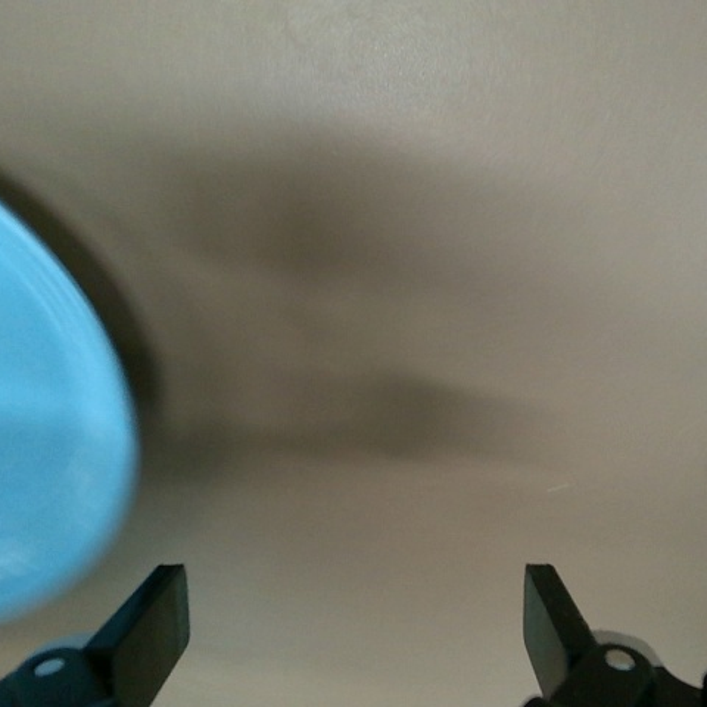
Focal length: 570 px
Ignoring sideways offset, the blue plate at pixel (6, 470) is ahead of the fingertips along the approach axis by 5.8 centimeters.
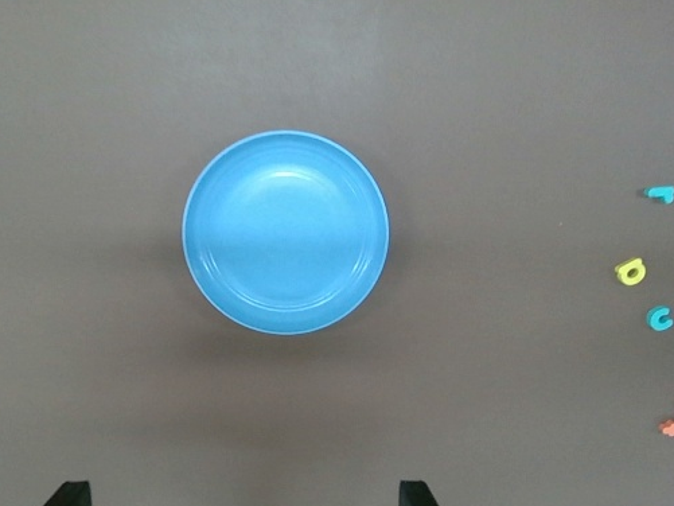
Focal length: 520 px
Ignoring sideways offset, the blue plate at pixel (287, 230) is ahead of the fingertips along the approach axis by 35.9 centimeters.
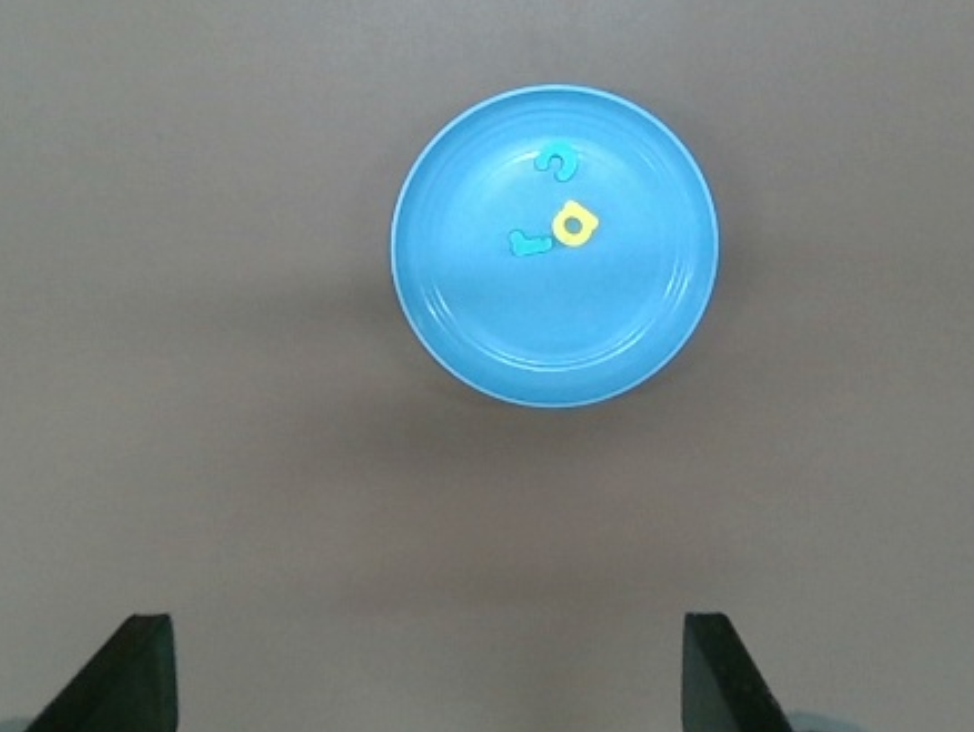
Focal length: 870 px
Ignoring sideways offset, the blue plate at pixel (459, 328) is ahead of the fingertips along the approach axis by 38.4 centimeters.
